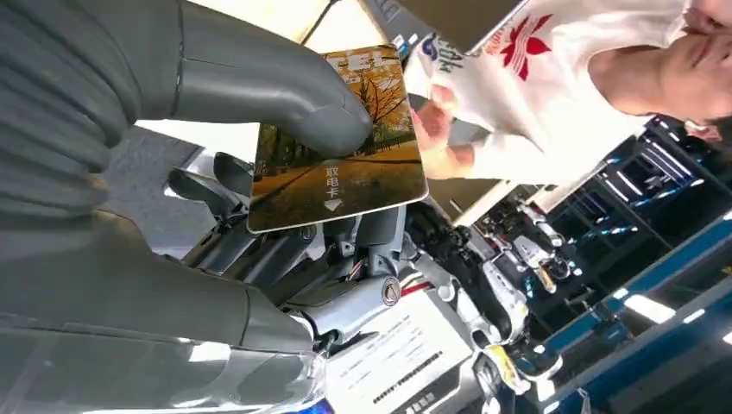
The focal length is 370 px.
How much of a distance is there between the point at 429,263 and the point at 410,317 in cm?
413.7

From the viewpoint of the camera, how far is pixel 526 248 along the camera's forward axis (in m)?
4.068

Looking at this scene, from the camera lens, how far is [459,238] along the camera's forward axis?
212.6cm

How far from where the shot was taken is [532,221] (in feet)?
13.191

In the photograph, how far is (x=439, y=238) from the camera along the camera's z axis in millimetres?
2079

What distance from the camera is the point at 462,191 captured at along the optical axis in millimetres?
2649

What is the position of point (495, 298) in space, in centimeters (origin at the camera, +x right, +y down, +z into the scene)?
(66.9, 46.2, 193.2)

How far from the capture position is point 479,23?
28.4 centimetres

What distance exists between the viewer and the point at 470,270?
2.000 meters

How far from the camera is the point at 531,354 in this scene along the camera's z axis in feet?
6.490

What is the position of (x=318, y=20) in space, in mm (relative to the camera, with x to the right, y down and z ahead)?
(-64, -251, 492)

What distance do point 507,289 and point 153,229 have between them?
1.818 metres

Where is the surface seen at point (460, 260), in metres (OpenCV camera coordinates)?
(0.510, 0.273, 2.035)

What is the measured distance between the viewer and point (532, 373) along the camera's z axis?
1897mm
